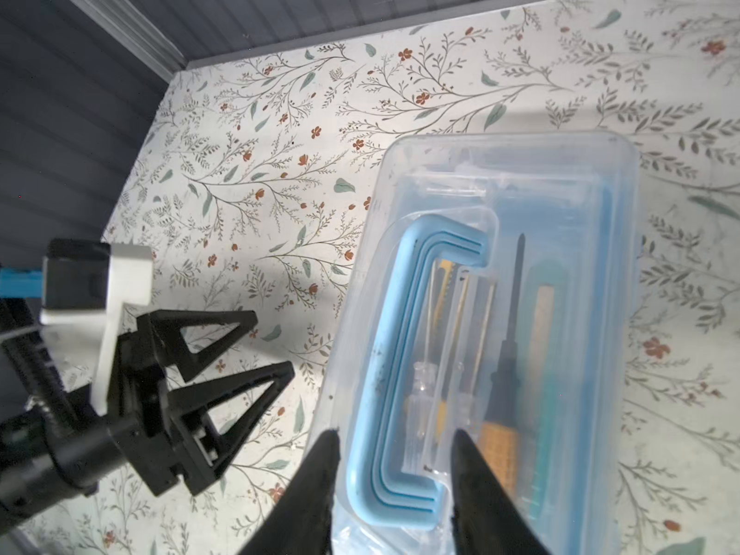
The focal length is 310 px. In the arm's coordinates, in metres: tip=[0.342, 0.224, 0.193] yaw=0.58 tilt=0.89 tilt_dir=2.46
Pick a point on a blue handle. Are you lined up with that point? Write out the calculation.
Blue handle: pixel (393, 498)
Where the gripper would land if lowered vertically: (471, 417)
Error right in the image ≈ -0.017 m
Error up in the image ≈ -0.024 m
Image right, in the arm's axes = (cos(yaw), sin(yaw)) = (cos(0.58), sin(0.58)) = (0.836, 0.548)
Image up, in the arm's axes = (-sin(yaw), cos(yaw)) = (-0.548, 0.836)
Move = error right × image right + error up × image up = -0.017 × (0.836, 0.548) + (-0.024) × (-0.548, 0.836) = (-0.001, -0.029) m
New position = tip + move = (0.342, 0.224) + (-0.001, -0.029) = (0.341, 0.195) m
Distance to move = √((-0.001)² + (-0.029)²) = 0.029 m
Lined up (within 0.02 m)? 0.029 ≥ 0.02, so no
